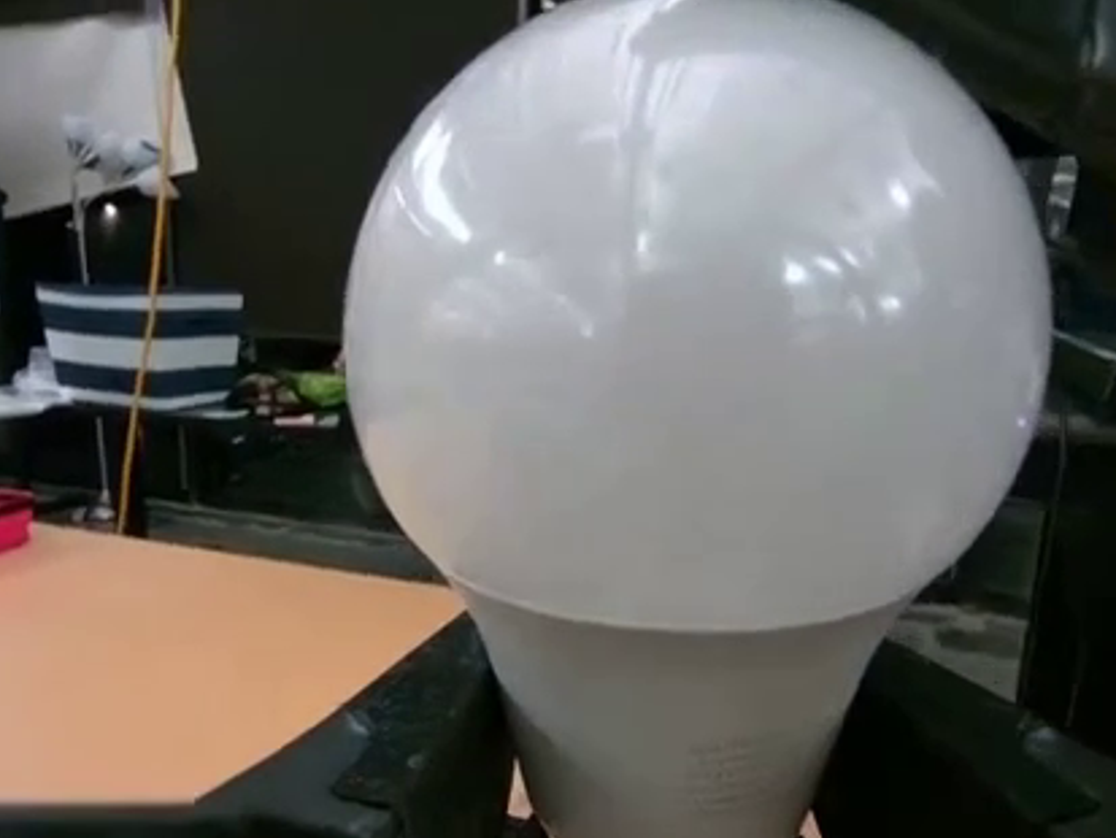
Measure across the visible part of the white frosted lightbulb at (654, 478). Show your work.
Real size ≈ 4.9 cm
Opposite edges: (374, 478), (1014, 478)
Size in pixels = 1014 - 374 = 640 px
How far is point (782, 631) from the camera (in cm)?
6.2
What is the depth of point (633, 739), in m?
0.071
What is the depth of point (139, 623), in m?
0.622
